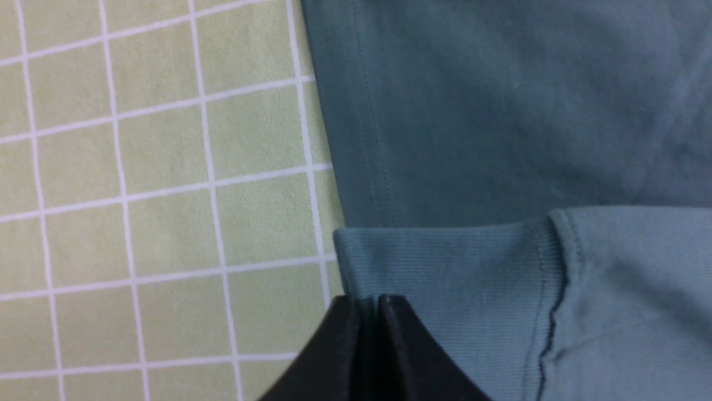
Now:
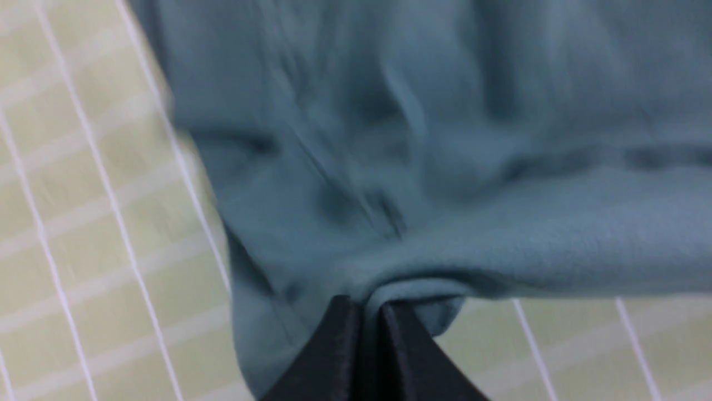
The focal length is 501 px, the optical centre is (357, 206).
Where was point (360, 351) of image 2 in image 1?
on the gripper
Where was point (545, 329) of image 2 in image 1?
out of view
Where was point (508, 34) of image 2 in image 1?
out of view
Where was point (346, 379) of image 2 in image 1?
on the gripper
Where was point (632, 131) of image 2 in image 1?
out of view
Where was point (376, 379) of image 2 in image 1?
on the gripper
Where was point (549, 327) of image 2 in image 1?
out of view
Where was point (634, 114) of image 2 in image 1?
out of view
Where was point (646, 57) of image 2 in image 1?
out of view
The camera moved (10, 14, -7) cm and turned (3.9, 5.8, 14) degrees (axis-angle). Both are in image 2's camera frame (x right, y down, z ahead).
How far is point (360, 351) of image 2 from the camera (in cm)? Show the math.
Same point in image 1: it moves with the camera, so can't triangulate
Estimated depth ≈ 10.1 cm
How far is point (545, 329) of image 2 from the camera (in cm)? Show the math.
Same point in image 1: out of view, so can't triangulate
Estimated depth ≈ 25.3 cm
